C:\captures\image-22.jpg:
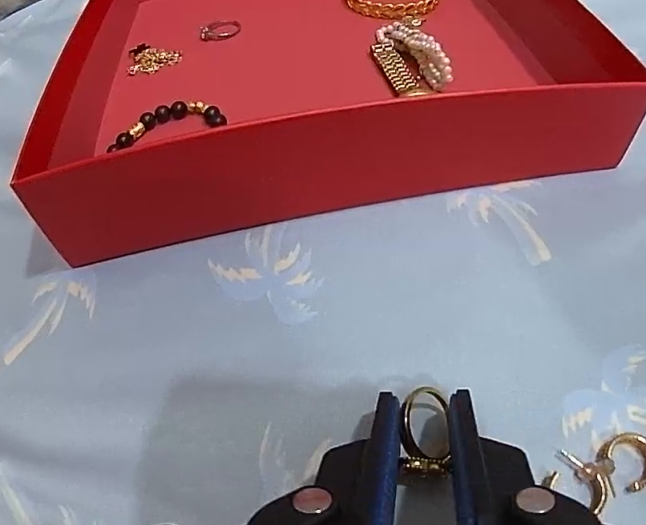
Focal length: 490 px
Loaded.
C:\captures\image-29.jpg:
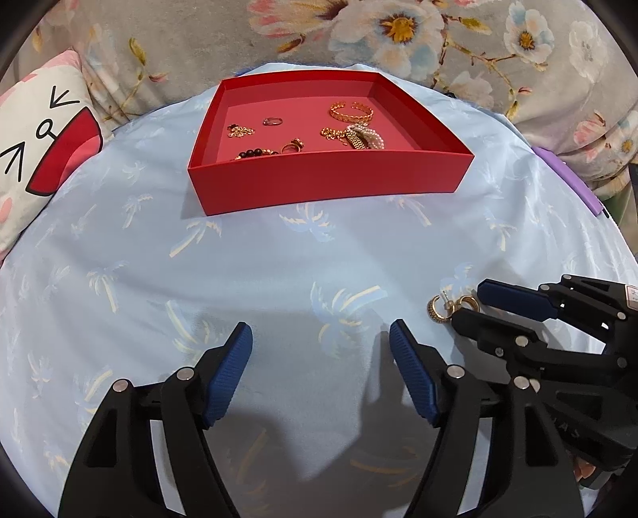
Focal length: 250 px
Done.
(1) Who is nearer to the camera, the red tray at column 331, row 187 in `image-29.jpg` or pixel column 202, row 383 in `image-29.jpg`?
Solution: pixel column 202, row 383 in `image-29.jpg`
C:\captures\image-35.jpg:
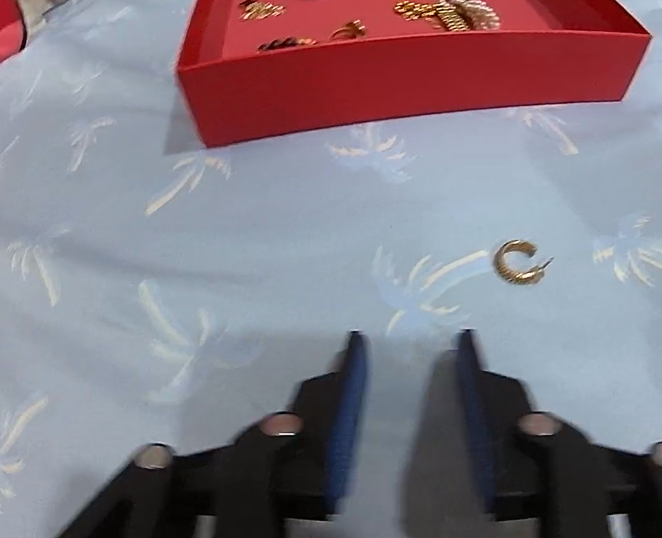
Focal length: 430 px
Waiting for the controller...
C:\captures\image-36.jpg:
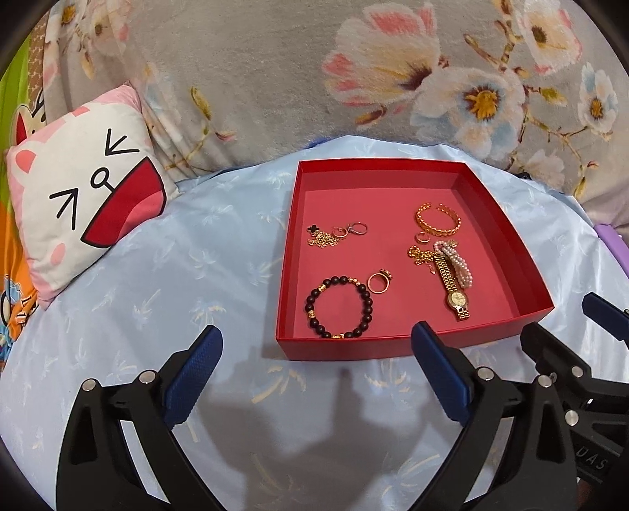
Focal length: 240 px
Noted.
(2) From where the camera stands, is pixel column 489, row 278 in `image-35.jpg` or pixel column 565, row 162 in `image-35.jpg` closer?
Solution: pixel column 489, row 278 in `image-35.jpg`
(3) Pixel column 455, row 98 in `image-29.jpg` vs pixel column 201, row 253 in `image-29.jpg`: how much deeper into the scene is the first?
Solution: approx. 22.9 centimetres
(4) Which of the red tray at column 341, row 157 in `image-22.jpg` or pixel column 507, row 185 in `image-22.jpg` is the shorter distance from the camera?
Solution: the red tray at column 341, row 157 in `image-22.jpg`
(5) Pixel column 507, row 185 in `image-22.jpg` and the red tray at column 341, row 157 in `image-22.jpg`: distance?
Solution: approx. 7.1 centimetres
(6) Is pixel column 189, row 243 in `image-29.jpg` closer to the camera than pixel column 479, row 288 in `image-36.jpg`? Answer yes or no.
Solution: yes
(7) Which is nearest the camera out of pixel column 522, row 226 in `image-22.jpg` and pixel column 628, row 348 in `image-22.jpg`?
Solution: pixel column 628, row 348 in `image-22.jpg`
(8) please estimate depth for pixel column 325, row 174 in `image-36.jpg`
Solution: approx. 31.7 centimetres
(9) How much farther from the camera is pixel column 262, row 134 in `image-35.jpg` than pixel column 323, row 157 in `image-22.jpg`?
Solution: 4.2 centimetres
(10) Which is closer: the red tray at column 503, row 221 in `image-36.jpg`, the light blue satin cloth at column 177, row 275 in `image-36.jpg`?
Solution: the red tray
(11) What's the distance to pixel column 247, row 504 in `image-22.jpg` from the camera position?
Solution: approx. 11.6 centimetres
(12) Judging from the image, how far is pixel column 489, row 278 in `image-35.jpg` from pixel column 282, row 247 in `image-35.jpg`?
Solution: approx. 7.7 centimetres
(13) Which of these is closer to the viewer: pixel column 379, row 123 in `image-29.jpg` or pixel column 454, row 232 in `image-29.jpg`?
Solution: pixel column 454, row 232 in `image-29.jpg`
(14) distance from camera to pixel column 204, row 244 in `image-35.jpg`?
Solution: approx. 16.9 centimetres
